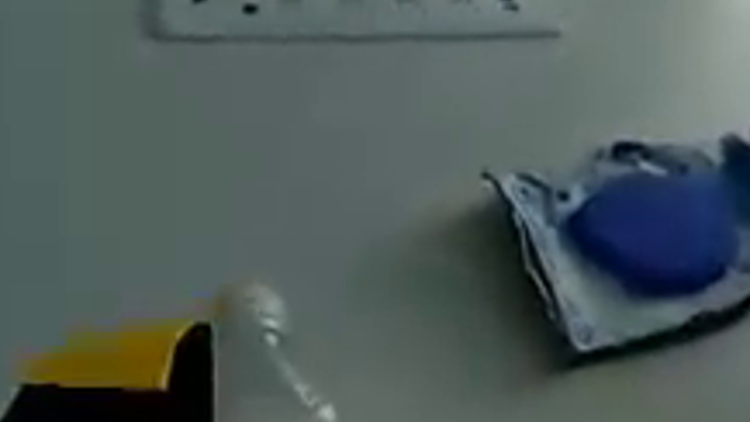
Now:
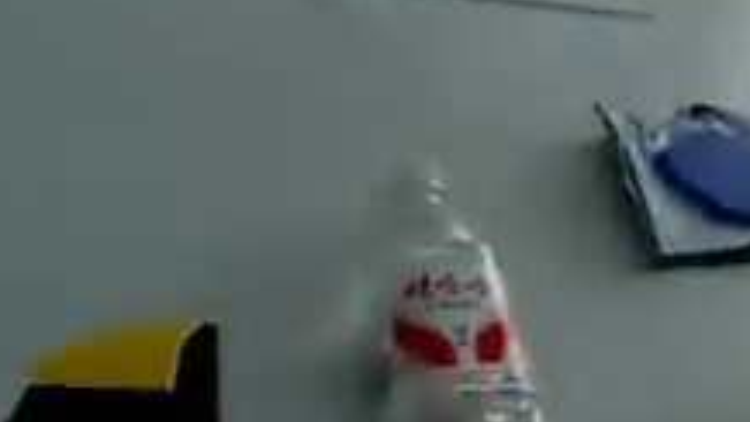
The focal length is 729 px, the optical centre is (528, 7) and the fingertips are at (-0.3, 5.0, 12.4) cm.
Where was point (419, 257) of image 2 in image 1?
out of view
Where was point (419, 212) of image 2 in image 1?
[254, 356]
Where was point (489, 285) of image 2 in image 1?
out of view
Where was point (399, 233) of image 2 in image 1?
[234, 376]
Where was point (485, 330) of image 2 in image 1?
out of view
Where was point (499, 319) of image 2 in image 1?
out of view
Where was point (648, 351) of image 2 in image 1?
out of view
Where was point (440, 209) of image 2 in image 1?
[277, 354]
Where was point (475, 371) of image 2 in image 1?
out of view
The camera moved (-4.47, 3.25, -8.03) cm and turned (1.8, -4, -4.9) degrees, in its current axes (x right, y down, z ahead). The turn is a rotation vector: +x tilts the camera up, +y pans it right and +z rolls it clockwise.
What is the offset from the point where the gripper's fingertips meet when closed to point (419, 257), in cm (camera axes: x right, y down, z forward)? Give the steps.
In image 1: out of view, so can't triangulate
Depth ≈ 26.8 cm
Right of the camera ≈ -4.2 cm
Down from the camera ≈ 9.6 cm
Offset = (right, down, depth) - fingertips = (-4.2, 9.6, 26.8) - (-0.3, 5.0, 12.4) = (-3.9, 4.6, 14.4) cm
Is that point where the fingertips would close? no
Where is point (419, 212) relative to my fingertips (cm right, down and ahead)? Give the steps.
In image 1: (254, 356)
Lens distortion: too large to triangulate
Depth ≈ 30.1 cm
Right of the camera ≈ -4.7 cm
Down from the camera ≈ 8.8 cm
Offset = (right, down, depth) - fingertips = (-4.7, 8.8, 30.1) - (-0.3, 5.0, 12.4) = (-4.4, 3.8, 17.7) cm
Is that point where the fingertips would close? no
